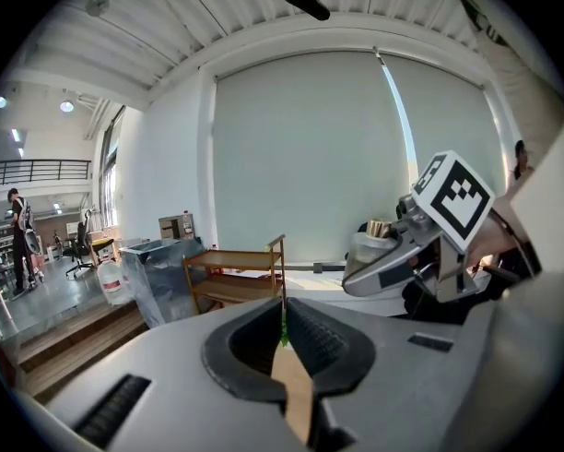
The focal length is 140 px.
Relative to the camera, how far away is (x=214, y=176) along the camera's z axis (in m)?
1.23

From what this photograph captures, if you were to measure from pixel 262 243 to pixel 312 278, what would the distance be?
53.2 cm

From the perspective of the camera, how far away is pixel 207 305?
1056 mm

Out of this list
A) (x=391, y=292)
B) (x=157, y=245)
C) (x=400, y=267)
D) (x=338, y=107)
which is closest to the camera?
(x=400, y=267)

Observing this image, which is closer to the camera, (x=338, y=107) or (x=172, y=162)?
(x=338, y=107)

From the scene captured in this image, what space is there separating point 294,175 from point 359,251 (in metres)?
1.02

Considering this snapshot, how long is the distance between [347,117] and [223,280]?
1.71 meters

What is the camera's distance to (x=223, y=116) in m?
1.15

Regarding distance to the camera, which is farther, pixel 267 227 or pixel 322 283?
pixel 267 227

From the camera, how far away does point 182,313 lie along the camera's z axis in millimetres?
826

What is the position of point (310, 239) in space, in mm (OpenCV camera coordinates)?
(231, 110, 1124)

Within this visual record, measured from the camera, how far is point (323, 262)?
44.71 inches

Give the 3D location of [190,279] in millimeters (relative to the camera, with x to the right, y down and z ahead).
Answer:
(-707, 412, 921)

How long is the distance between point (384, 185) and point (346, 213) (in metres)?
0.40

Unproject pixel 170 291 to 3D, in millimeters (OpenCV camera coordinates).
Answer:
(-780, 448, 763)

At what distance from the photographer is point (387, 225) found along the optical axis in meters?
0.15

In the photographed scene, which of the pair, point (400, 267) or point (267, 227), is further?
point (267, 227)

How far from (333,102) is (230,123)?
3.145 ft

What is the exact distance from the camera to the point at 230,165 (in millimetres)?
1184

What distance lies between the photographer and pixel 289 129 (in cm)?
104.2

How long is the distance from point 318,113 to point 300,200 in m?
0.77

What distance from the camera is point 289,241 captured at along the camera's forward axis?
3.806 ft

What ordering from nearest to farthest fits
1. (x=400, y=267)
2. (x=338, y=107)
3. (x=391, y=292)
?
(x=400, y=267) → (x=391, y=292) → (x=338, y=107)
